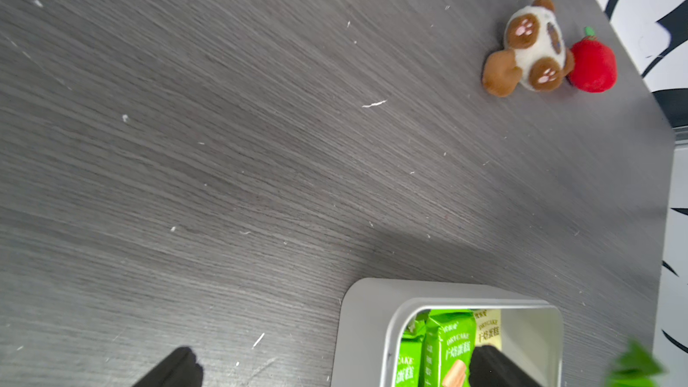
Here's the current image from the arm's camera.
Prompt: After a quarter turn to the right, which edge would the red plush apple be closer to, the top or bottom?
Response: Bottom

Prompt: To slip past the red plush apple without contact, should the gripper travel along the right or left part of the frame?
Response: Left

